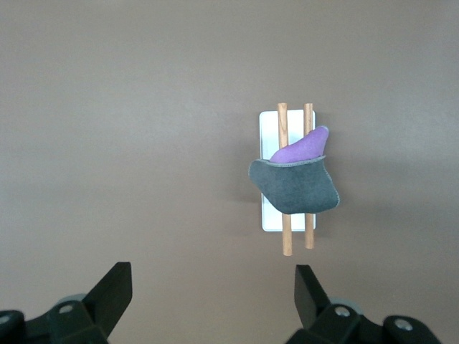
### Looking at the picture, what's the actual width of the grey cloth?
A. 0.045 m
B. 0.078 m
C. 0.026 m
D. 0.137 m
B.

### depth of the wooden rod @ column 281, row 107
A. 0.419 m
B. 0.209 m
A.

